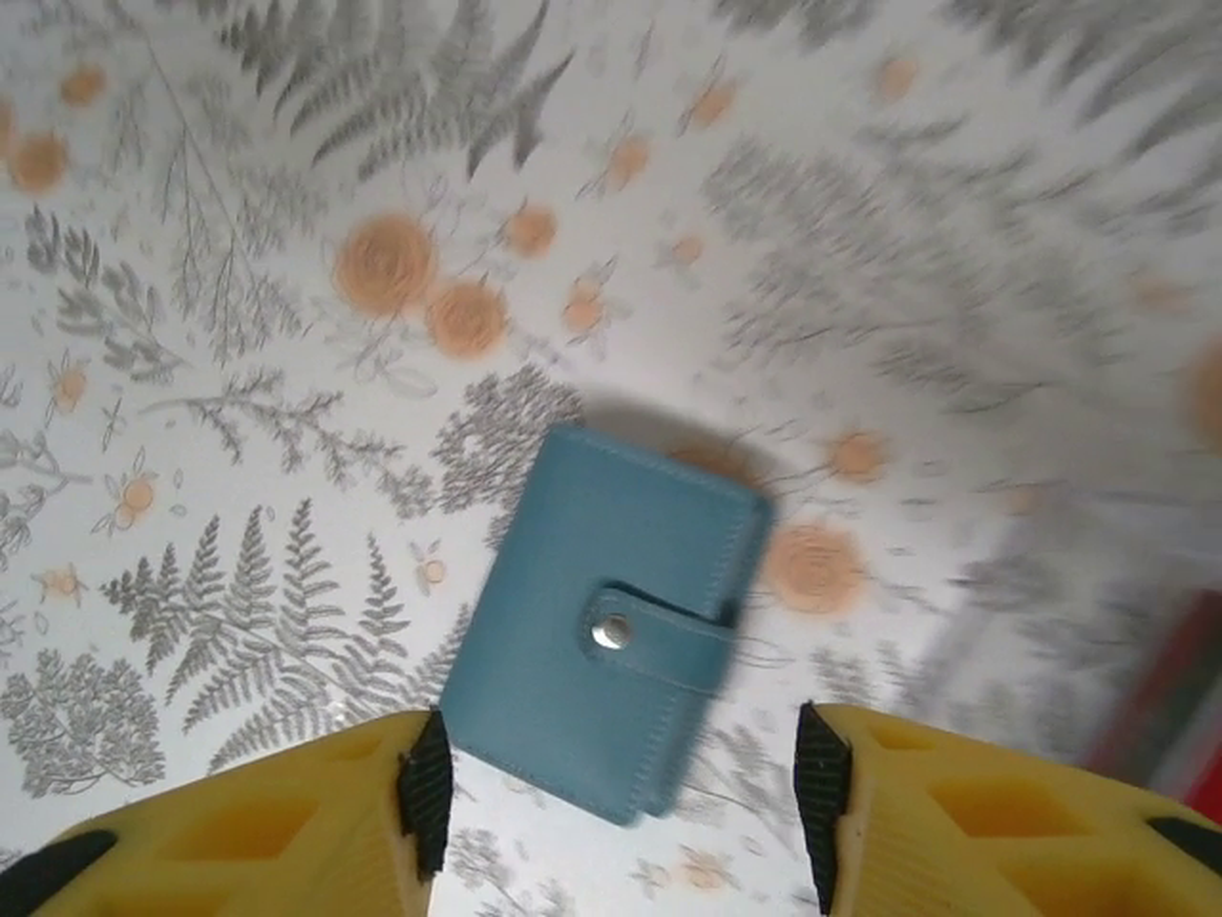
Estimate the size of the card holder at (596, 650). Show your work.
Actual size ≈ 10.3 cm
Edge pixels: (542, 787), (672, 461)
Size in the image = sqrt((672 - 542)^2 + (787 - 461)^2) = 351 px
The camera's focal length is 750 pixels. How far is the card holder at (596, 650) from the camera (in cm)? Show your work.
Distance = focal length * actual size / size in the image = 750 * 10.3 / 351 = 22.0 cm
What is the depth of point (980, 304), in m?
0.23
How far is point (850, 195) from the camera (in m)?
0.25
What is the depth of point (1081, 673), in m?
0.21
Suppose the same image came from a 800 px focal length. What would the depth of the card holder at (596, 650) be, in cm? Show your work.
Distance = focal length * actual size / size in the image = 800 * 10.3 / 351 = 23.5 cm
